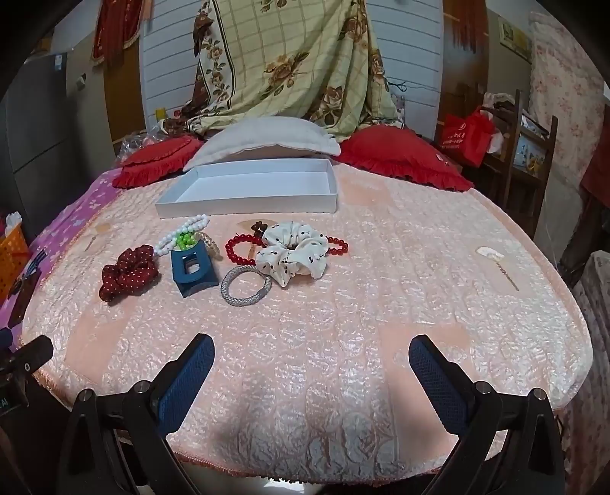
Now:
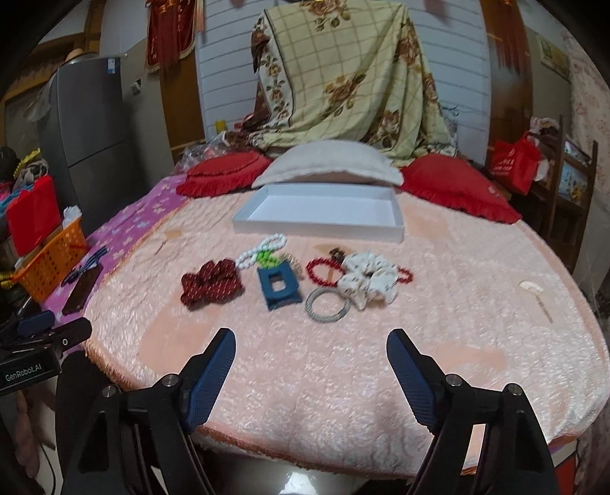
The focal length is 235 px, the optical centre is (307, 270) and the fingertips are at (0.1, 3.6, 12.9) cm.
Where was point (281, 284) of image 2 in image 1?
[196, 267]
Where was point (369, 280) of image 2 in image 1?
[289, 251]
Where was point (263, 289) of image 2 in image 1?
[174, 273]
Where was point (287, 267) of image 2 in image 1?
[202, 246]
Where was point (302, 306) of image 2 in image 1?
[218, 289]
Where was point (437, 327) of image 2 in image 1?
[379, 302]
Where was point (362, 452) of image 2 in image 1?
[294, 461]
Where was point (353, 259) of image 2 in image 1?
[274, 230]
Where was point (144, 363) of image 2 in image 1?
[70, 368]
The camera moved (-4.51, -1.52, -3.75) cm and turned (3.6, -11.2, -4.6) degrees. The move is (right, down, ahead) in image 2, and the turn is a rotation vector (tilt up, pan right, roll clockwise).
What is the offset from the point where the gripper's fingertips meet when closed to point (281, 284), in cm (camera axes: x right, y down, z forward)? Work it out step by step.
Same point in image 1: (196, 267)
Lens distortion: too large to triangulate
Depth ≈ 33.7 cm
Right of the camera = (x − centre x) × depth / focal length = (281 − 307) × 33.7 / 235 = -3.7 cm
Down from the camera = (y − centre y) × depth / focal length = (284 − 270) × 33.7 / 235 = 2.0 cm
From the fingertips = (right, down, depth) − fingertips = (-3.7, 2.0, 33.7) − (0.1, 3.6, 12.9) = (-3.8, -1.6, 20.8) cm
Would closing now pinch that exact spot? no
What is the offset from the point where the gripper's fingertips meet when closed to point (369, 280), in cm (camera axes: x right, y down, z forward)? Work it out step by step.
Same point in image 1: (289, 251)
Lens distortion: small
Without the rotation = (289, 251) rotated by (-3.6, 11.2, 4.6) degrees = (336, 266)
Disparity in x = 336 − 369 = -33 px
Pixels from centre = 336 − 307 = 29 px
Depth = (focal length × move right − pixels from centre × move ahead) / disparity = (235 × (-4.51) − 29 × (-3.75)) / (-33) = (-1059.85 − (-108.75)) / (-33) = -951.1 / (-33) = 28.8 cm
Right of the camera ≈ 7.8 cm
Down from the camera ≈ 1.2 cm
From the fingertips = (right, down, depth) − fingertips = (7.8, 1.2, 28.8) − (0.1, 3.6, 12.9) = (7.7, -2.4, 15.9) cm
Would closing now pinch that exact spot? no
